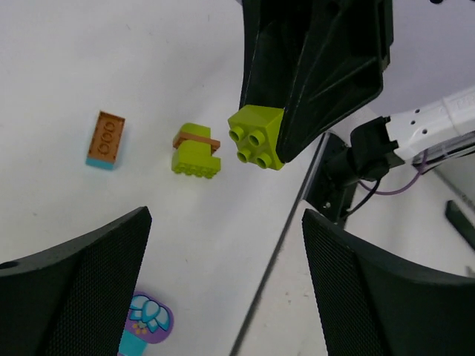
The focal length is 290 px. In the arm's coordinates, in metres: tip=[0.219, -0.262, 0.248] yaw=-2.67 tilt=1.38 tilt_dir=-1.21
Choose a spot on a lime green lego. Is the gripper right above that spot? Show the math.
Lime green lego: at (254, 125)
Where the gripper would land: (130, 275)
Gap right in the image ≈ 0.010 m
Gap up in the image ≈ 0.050 m
Image right, in the arm's axes = (cos(yaw), sin(yaw)) = (cos(-2.67), sin(-2.67)) = (-0.891, -0.454)
Image up, in the arm's axes = (-sin(yaw), cos(yaw)) = (0.454, -0.891)
Move = gap right × image right + gap up × image up = 0.010 × (-0.891, -0.454) + 0.050 × (0.454, -0.891) = (0.014, -0.049) m
Target = tip + move = (0.219, -0.262) + (0.014, -0.049) = (0.233, -0.311) m
Length of the move = √(0.014² + (-0.049)²) = 0.051 m
Lined up (within 0.02 m)? 0.051 ≥ 0.02, so no
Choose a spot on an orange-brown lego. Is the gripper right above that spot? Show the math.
Orange-brown lego: at (109, 126)
Where the gripper would land: (130, 275)
Gap right in the image ≈ -0.062 m
Gap up in the image ≈ 0.172 m
Image right, in the arm's axes = (cos(yaw), sin(yaw)) = (cos(-2.67), sin(-2.67)) = (-0.891, -0.454)
Image up, in the arm's axes = (-sin(yaw), cos(yaw)) = (0.454, -0.891)
Move = gap right × image right + gap up × image up = -0.062 × (-0.891, -0.454) + 0.172 × (0.454, -0.891) = (0.133, -0.125) m
Target = tip + move = (0.219, -0.262) + (0.133, -0.125) = (0.352, -0.387) m
Length of the move = √(0.133² + (-0.125)²) = 0.183 m
Lined up (within 0.02 m)? 0.183 ≥ 0.02, so no
